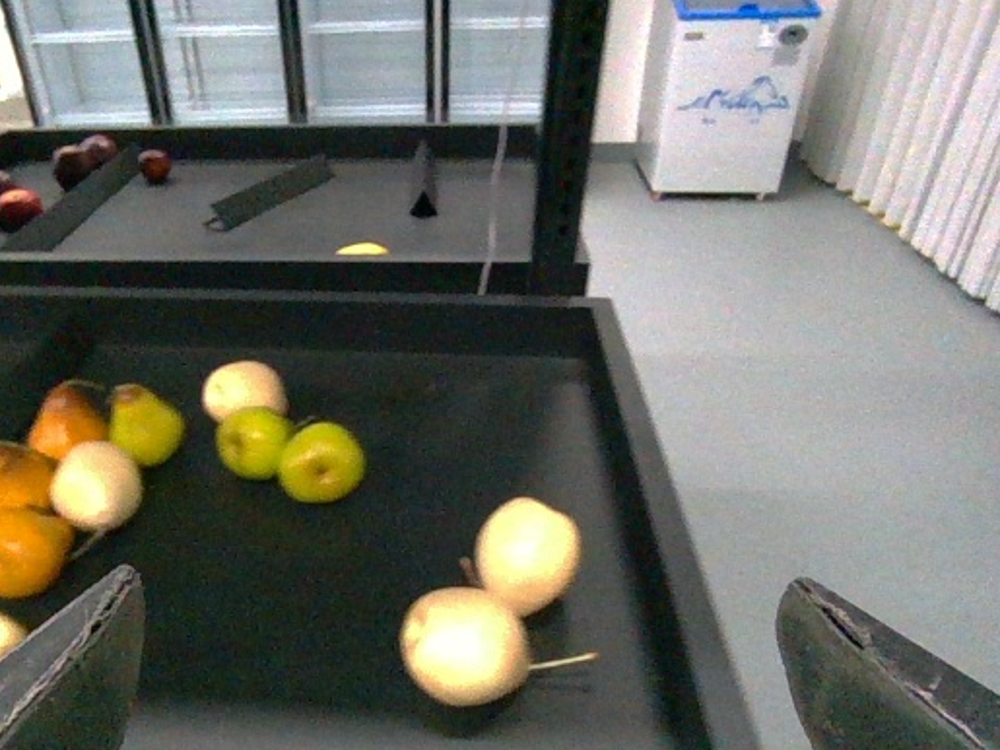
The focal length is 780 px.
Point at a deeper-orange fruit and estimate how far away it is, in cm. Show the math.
Pixel: (14, 548)
Edges: (16, 508), (16, 597)
Span in the image = 597 − 508 = 89 px
True span ≈ 7.4 cm
Depth = focal length × true span ÷ span in the image = 780 × 7.4 ÷ 89 = 64.9 cm
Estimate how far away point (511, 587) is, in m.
0.58
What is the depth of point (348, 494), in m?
0.75
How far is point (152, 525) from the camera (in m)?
0.72
